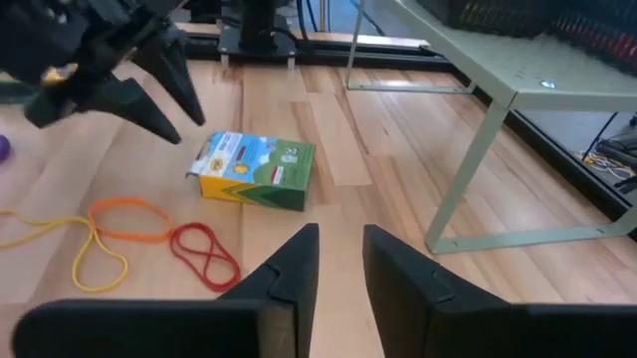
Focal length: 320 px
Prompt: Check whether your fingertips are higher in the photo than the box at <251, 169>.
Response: No

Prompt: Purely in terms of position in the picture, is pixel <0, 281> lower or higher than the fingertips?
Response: Lower

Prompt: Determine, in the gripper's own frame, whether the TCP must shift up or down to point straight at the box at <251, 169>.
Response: Down

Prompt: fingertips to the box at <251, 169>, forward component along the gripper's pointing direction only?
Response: About 7.3 in

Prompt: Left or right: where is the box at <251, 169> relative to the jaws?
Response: Left

